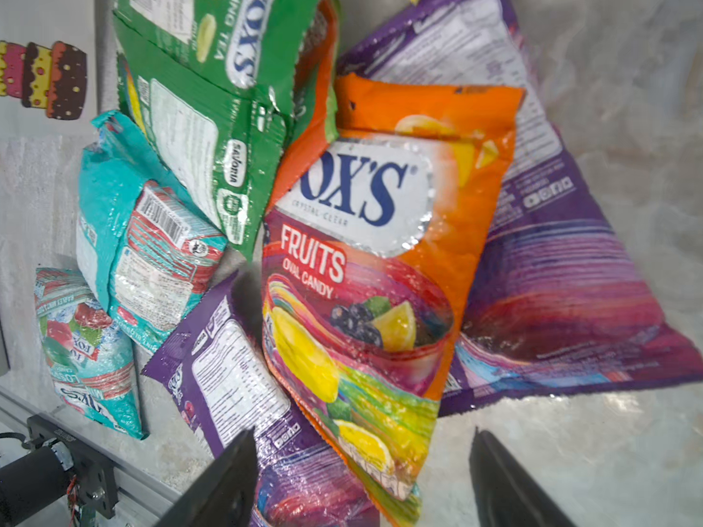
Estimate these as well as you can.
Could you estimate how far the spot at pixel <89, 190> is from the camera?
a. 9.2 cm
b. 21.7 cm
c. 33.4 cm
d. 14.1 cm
b
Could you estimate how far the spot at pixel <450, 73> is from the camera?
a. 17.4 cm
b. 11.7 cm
b
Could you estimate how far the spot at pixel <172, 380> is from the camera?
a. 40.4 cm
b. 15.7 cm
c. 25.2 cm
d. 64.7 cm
c
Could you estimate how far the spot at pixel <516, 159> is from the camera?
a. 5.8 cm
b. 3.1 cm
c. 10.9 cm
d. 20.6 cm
c
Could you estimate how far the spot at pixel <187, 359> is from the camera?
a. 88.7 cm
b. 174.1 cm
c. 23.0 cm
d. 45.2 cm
c
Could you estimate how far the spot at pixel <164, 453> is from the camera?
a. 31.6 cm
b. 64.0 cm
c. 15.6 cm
a
